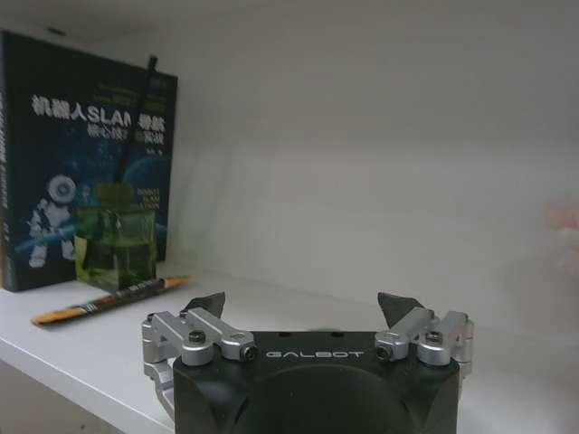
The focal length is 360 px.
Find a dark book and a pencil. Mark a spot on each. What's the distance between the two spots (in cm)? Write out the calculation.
Dark book: at (82, 158), depth ≈ 39.7 cm
Pencil: at (111, 299), depth ≈ 33.1 cm
Difference in the image plane ≈ 15.8 cm
Depth difference = 39.7 - 33.1 = 6.6 cm
Total distance = √(difference in the image plane² + depth difference²) = √(15.8² + 6.6²) = 17.1 cm
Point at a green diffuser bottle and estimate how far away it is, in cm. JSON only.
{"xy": [116, 247], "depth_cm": 35.9}
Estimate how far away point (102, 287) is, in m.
0.381
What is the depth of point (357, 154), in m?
0.359
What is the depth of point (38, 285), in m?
0.377
